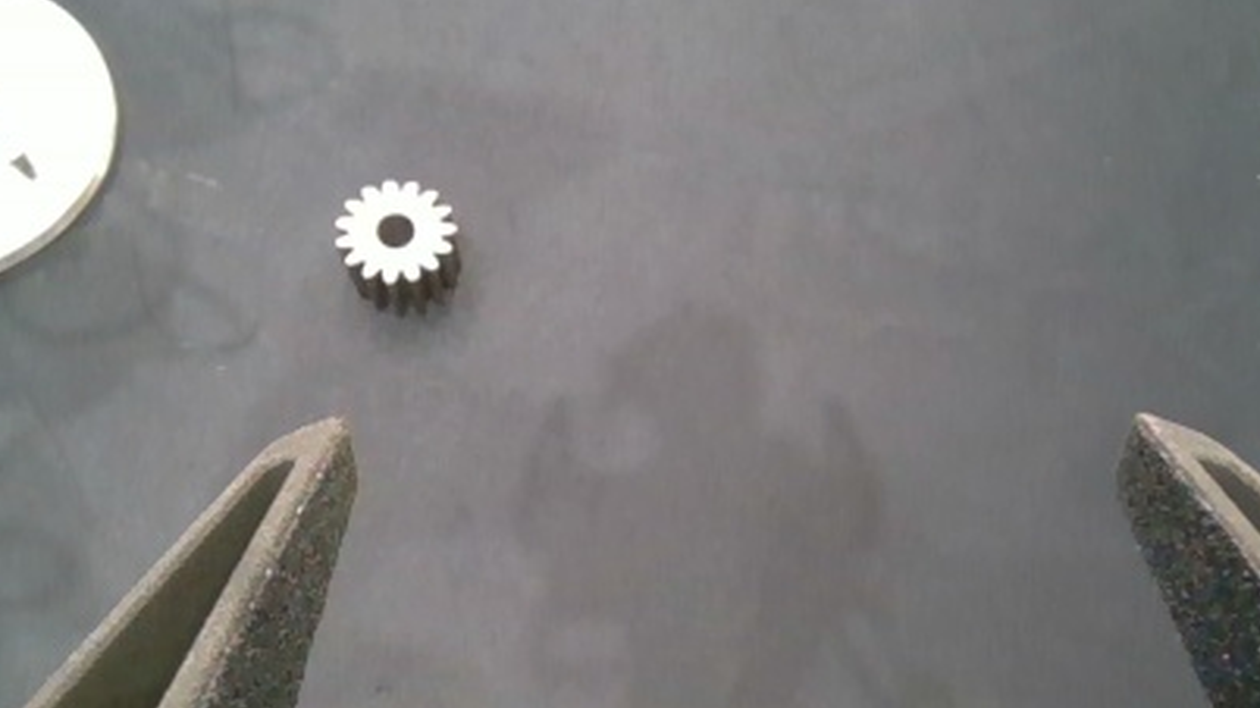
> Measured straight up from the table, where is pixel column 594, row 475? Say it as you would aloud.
Zero centimetres.
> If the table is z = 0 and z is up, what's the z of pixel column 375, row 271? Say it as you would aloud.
Two centimetres.
